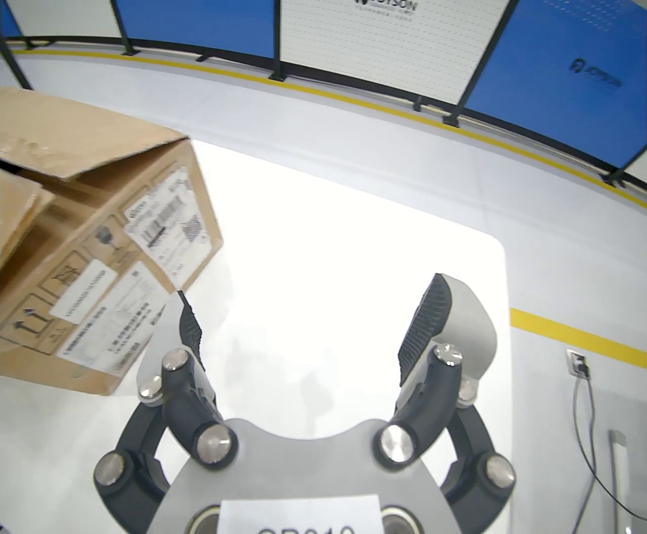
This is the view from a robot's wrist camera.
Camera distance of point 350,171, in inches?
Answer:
58.3 inches
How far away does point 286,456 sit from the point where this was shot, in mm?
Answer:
56 millimetres
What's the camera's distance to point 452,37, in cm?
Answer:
152.6 centimetres
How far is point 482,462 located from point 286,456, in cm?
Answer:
5.6 centimetres
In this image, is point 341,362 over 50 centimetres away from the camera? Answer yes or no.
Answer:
no
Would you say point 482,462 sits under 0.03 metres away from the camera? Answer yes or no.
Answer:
no
